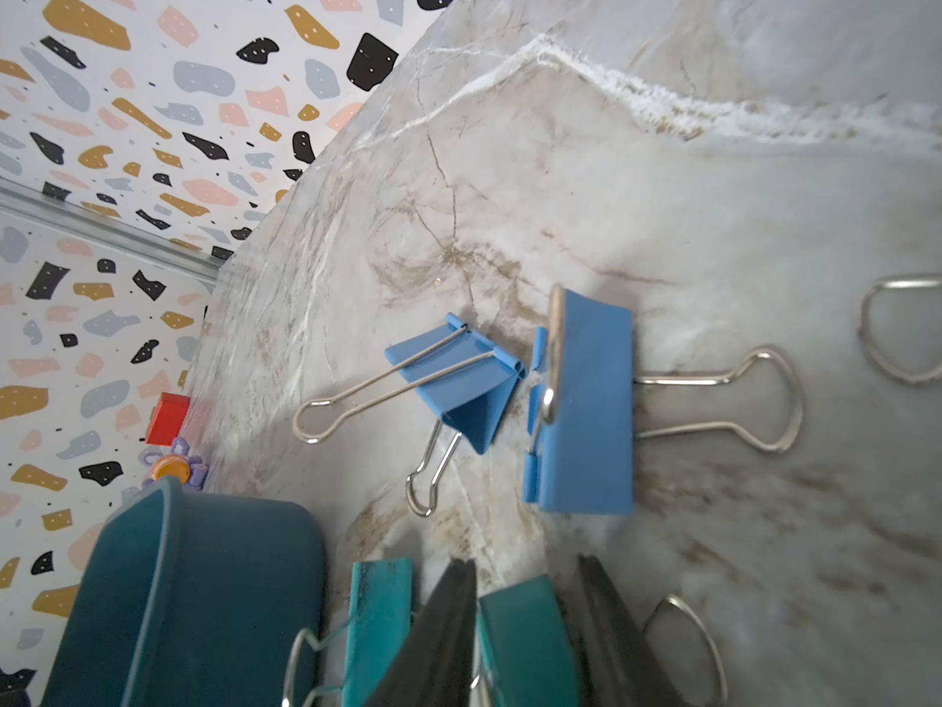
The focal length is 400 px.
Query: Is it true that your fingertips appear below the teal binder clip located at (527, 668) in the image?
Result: No.
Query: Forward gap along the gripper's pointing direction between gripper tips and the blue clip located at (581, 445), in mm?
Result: The approach-axis offset between the TCP and the blue clip located at (581, 445) is 11 millimetres.
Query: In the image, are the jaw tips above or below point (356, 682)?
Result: The jaw tips appear above point (356, 682) in the image.
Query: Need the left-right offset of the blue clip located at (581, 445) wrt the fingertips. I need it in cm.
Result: The left/right displacement of the blue clip located at (581, 445) relative to the tool tip is 1.3 centimetres to the right.
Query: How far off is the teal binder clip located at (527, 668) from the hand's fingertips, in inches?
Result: Measured at the fingertips, my distance to the teal binder clip located at (527, 668) is 0.7 inches.
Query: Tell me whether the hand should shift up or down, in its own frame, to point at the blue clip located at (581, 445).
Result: For pointing at the blue clip located at (581, 445), the required vertical shift in the gripper's own frame is up.
